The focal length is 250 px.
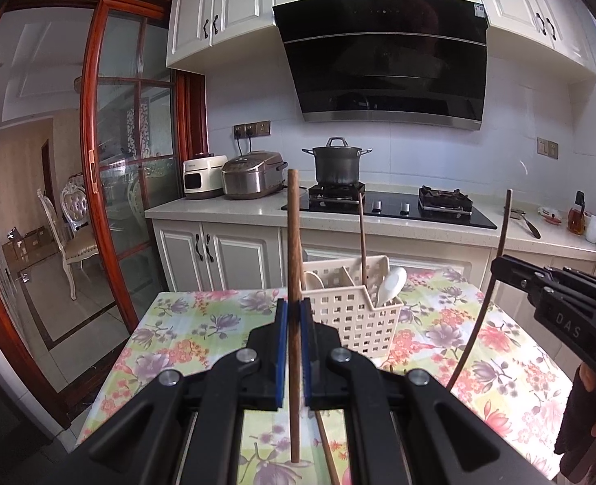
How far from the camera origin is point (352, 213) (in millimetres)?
852

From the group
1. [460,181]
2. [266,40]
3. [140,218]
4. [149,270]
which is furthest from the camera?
[149,270]

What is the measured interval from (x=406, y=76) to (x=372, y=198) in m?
0.592

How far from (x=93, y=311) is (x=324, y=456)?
2.280m

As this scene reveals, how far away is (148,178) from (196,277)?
0.707 m

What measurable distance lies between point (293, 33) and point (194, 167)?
832mm

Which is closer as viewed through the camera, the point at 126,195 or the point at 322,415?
the point at 322,415

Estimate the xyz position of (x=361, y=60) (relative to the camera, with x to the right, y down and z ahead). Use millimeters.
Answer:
(278, -789, 862)

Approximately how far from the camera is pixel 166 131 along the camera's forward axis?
1370 millimetres

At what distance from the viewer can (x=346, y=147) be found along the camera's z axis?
933mm

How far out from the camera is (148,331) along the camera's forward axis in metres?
0.428

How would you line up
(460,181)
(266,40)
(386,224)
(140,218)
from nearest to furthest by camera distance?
1. (386,224)
2. (266,40)
3. (460,181)
4. (140,218)

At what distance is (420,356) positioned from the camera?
356 mm

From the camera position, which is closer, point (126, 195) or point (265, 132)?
point (126, 195)

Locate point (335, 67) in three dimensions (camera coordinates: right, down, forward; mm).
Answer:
(173, -783, 924)

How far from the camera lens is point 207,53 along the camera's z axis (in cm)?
101.6

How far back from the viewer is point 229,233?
3.282ft

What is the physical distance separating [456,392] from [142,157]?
1675 millimetres

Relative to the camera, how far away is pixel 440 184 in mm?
1138

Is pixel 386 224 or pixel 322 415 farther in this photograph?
pixel 386 224

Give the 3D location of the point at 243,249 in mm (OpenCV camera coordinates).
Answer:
(-221, 29, 1004)

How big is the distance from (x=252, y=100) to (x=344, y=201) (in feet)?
2.990

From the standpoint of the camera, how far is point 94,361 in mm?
1083
